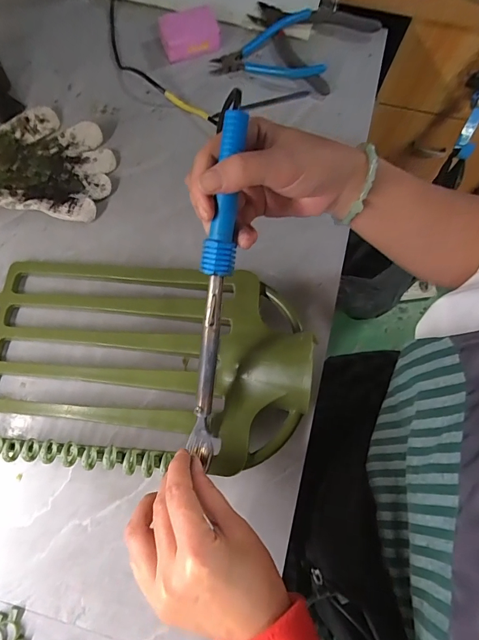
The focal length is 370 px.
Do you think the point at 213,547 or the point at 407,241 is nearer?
the point at 213,547

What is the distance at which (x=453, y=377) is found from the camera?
27.7 cm

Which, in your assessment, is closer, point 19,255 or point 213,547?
point 213,547

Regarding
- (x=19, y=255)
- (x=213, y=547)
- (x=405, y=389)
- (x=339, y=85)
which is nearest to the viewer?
(x=213, y=547)

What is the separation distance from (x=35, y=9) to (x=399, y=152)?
72.3 cm

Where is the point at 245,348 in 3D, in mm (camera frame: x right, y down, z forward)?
(4, 28, 349)

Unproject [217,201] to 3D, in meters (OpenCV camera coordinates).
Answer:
(-0.017, -0.082, 0.269)

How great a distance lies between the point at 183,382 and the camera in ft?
1.148

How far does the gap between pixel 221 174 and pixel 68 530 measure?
1.118 ft

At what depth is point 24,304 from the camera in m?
0.396

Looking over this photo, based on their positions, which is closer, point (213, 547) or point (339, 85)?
point (213, 547)

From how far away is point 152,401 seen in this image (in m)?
0.374

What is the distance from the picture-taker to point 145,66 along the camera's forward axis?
1.794 feet

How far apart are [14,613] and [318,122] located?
2.130 feet

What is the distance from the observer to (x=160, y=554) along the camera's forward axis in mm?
231

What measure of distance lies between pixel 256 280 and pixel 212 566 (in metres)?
0.256

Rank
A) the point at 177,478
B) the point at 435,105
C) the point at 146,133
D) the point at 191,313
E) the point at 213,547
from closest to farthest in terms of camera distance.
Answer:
the point at 213,547 → the point at 177,478 → the point at 191,313 → the point at 146,133 → the point at 435,105

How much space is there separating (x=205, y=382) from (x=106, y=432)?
13.5cm

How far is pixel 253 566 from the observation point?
0.769ft

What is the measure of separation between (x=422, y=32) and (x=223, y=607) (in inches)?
31.63

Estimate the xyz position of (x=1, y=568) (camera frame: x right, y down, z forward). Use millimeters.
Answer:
(-221, 231, 316)

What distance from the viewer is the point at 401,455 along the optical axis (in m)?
0.341

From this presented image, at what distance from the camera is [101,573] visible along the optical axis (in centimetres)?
31.8
